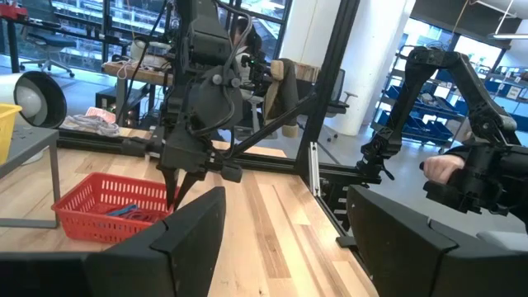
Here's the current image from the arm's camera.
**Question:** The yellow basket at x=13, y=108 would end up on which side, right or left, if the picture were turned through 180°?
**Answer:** right

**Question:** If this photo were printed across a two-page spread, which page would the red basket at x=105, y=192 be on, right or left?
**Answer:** left

